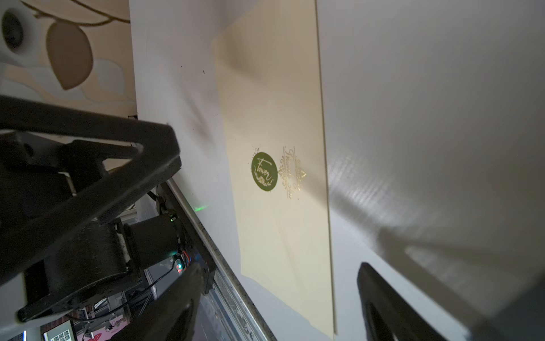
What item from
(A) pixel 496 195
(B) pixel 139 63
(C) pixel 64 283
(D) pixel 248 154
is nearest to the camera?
(A) pixel 496 195

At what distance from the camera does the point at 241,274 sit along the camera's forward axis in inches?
8.43

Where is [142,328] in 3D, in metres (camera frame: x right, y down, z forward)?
(-0.044, 0.049, 0.062)

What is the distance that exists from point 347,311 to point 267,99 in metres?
0.146

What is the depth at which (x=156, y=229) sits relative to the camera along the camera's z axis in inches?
11.04

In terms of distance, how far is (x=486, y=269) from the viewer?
7.7 centimetres

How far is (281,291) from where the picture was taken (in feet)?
0.558

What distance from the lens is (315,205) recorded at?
0.128m

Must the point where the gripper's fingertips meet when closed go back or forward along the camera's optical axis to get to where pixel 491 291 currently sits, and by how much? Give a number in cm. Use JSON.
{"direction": "back", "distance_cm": 1.8}

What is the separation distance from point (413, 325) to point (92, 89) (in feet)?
1.913

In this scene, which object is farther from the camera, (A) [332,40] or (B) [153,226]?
(B) [153,226]

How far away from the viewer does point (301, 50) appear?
0.114 m

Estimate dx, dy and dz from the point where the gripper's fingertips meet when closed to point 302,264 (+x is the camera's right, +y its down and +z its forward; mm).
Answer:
(19, 19, 51)

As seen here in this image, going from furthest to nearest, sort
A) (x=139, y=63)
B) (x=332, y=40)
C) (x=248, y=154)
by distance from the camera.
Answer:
(x=139, y=63) → (x=248, y=154) → (x=332, y=40)

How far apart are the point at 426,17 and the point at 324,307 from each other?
0.542ft

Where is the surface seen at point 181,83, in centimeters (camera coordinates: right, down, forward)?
(-11.8, -9.6, 23.5)

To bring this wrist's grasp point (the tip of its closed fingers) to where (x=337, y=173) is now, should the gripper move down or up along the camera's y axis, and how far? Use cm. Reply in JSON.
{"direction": "up", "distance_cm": 4.7}

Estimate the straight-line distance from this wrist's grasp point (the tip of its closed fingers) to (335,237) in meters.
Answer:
0.047

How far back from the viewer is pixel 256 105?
0.489 feet

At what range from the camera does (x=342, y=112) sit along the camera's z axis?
4.11 inches

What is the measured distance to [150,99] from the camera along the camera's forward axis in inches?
13.17

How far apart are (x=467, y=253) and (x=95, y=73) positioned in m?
0.588

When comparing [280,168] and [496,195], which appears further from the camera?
[280,168]

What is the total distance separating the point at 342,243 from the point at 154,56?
0.338 metres

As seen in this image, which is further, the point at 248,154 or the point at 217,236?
the point at 217,236

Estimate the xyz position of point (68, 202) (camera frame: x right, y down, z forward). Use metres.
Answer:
(-0.090, 0.014, 0.082)

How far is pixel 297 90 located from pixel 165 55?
22.9 cm
